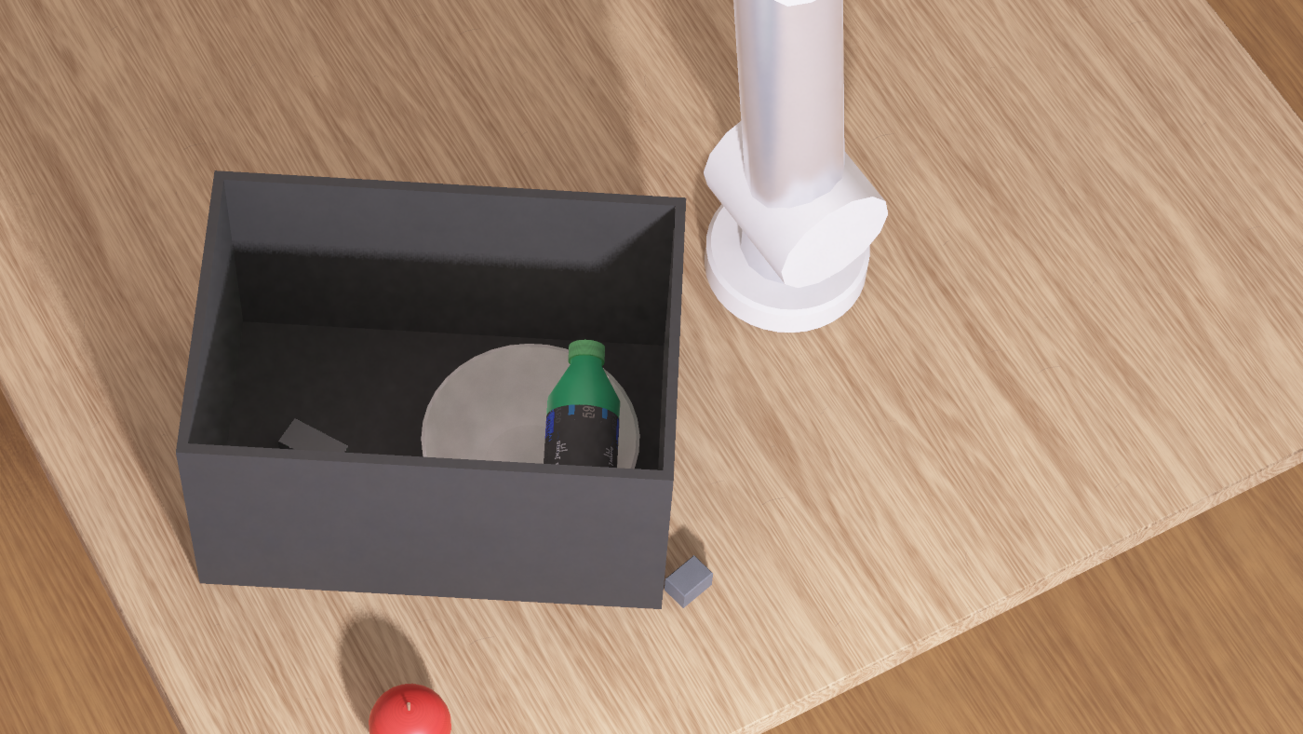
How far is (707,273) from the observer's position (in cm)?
275.5

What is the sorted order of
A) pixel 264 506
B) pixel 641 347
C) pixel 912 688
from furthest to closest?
pixel 912 688, pixel 641 347, pixel 264 506

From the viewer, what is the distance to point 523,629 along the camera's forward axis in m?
2.59

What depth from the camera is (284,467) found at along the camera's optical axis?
242.0 cm

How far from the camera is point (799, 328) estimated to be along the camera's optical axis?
2.73 meters

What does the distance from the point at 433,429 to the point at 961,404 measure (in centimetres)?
45.6

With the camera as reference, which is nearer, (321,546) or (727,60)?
(321,546)

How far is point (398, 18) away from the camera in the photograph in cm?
289.9

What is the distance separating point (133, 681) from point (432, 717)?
2.758ft

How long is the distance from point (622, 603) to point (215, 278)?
16.71 inches

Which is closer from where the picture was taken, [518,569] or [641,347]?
[518,569]

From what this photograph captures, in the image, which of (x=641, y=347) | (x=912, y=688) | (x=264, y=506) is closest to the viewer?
(x=264, y=506)

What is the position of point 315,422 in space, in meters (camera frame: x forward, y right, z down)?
(2.675, -0.285, 0.047)

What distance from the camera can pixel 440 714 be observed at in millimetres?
2488

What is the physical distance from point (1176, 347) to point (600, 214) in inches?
21.45

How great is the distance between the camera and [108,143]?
2.81 meters

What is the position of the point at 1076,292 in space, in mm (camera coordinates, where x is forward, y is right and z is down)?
(2775, 373, -65)

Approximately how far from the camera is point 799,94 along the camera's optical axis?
246.5 centimetres

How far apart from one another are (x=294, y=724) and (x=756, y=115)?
611mm

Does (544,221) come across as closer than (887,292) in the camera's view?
Yes

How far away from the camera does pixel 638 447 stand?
2.62m

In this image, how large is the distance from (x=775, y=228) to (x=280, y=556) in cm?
49.0

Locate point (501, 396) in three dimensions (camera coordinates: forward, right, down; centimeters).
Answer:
(267.5, -12.7, 2.5)
